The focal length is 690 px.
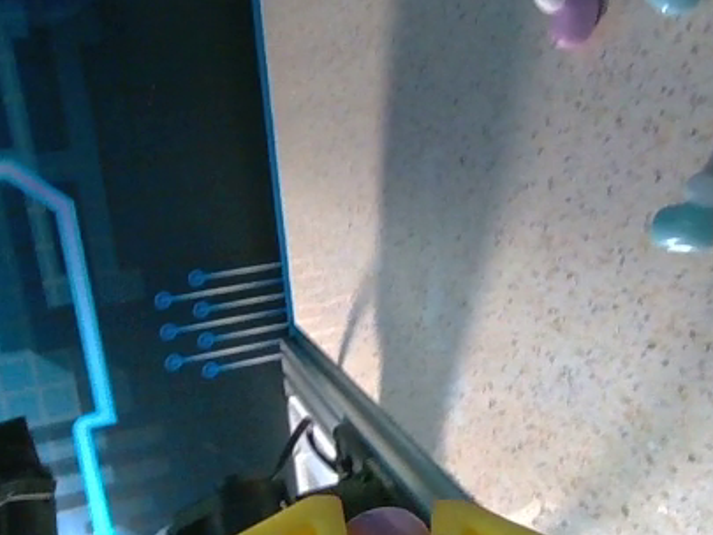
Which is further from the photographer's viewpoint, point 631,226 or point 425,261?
point 425,261

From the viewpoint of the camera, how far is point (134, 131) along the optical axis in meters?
0.716

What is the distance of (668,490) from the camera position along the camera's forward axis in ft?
0.778

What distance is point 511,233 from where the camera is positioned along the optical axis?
31.0 centimetres

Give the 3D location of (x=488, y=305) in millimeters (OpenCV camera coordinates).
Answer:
(66, 19, 339)

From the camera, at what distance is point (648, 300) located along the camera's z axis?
9.18 inches

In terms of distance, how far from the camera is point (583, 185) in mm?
257

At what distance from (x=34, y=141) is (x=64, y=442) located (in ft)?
1.050

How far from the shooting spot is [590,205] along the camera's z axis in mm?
255

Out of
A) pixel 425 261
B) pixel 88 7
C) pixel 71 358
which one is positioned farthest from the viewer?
pixel 71 358

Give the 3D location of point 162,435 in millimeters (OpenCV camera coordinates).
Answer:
(-220, 191, 787)

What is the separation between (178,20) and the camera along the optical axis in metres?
0.710

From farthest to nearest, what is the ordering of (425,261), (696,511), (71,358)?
1. (71,358)
2. (425,261)
3. (696,511)

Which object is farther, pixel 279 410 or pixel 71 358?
pixel 279 410

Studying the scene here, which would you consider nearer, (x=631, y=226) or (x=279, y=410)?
(x=631, y=226)

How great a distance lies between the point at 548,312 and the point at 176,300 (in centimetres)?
55.0

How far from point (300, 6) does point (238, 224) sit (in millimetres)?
288

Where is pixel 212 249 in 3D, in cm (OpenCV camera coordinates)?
(-15.8, -2.0, 76.7)

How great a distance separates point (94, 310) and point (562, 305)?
0.582 meters

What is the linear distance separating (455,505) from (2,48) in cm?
71.1

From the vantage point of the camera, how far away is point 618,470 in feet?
0.857

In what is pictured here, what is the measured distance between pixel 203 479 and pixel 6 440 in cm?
51.8

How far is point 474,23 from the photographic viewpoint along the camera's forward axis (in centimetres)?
31.1
